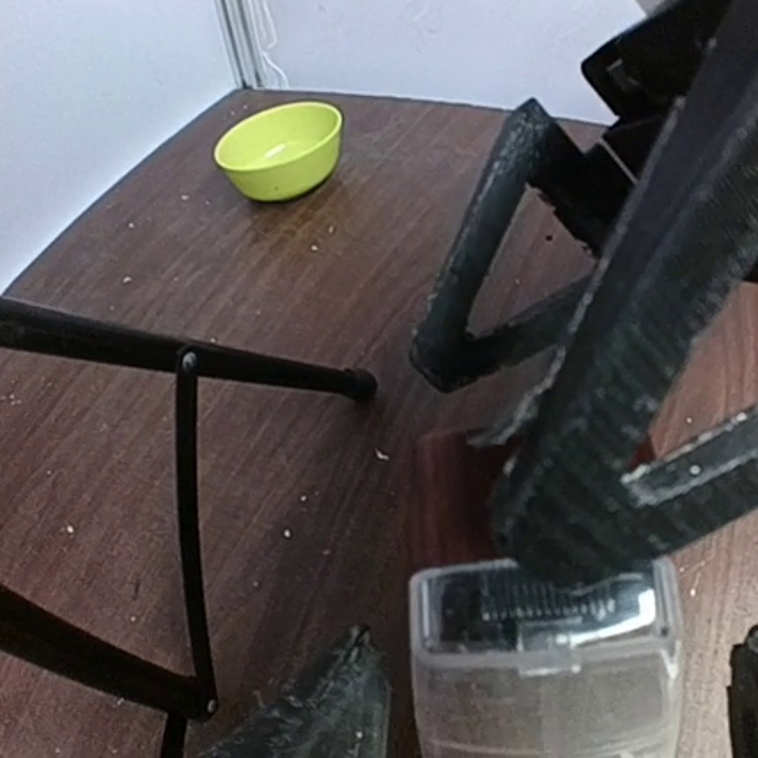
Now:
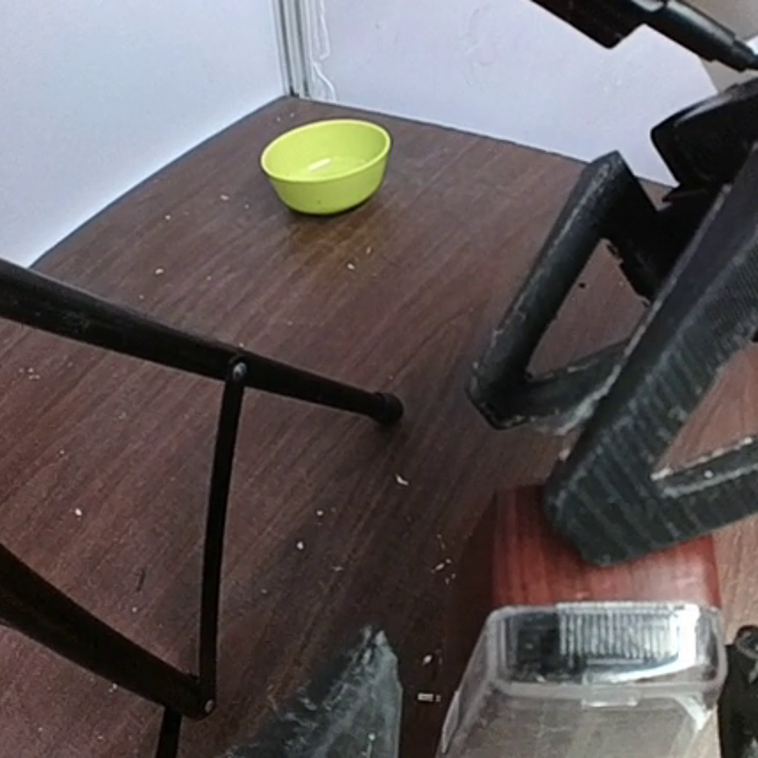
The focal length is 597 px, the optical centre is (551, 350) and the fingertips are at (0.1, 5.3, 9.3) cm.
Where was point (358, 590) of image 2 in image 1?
[349, 572]
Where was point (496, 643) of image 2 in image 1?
[418, 611]
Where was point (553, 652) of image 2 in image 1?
[476, 617]
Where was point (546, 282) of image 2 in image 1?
[473, 240]
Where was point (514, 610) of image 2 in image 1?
[433, 572]
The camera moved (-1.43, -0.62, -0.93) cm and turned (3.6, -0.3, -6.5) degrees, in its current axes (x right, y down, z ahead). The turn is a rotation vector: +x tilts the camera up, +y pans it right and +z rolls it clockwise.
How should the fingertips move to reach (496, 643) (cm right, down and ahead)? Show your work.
Match in image 1: (418, 611)
Lens distortion: large, but it has little effect on this depth
With the camera's turn undone = (418, 611) rotated by (-3.6, 0.3, 6.5) degrees = (386, 639)
Disparity in x = 386 - 496 = -110 px
Pixels from centre = 386 - 551 = -165 px
Depth = (focal length · move right - pixels from centre · move ahead) / disparity = (597 · (-1.43) - (-165) · (-0.93)) / (-110) = (-853.71 - 153.45) / (-110) = -1007.16 / (-110) = 9.2 cm
Right of the camera ≈ -0.9 cm
Down from the camera ≈ 4.9 cm
From the fingertips = (right, down, depth) - fingertips = (-0.9, 4.9, 9.2) - (0.1, 5.3, 9.3) = (-1.0, -0.4, -0.1) cm
Between the fingers? yes
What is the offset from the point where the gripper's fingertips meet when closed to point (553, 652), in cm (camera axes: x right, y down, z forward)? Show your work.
Match in image 1: (476, 617)
Lens distortion: large, but it has little effect on this depth
With the camera's turn undone = (476, 617) rotated by (-3.6, 0.3, 6.5) degrees = (444, 653)
Disparity in x = 444 - 553 = -109 px
Pixels from centre = 444 - 551 = -107 px
Depth = (focal length · move right - pixels from centre · move ahead) / disparity = (597 · (-1.43) - (-107) · (-0.93)) / (-109) = (-853.71 - 99.51) / (-109) = -953.22 / (-109) = 8.7 cm
Right of the camera ≈ 0.0 cm
Down from the camera ≈ 4.8 cm
From the fingertips = (right, down, depth) - fingertips = (0.0, 4.8, 8.7) - (0.1, 5.3, 9.3) = (-0.1, -0.5, -0.6) cm
Between the fingers? yes
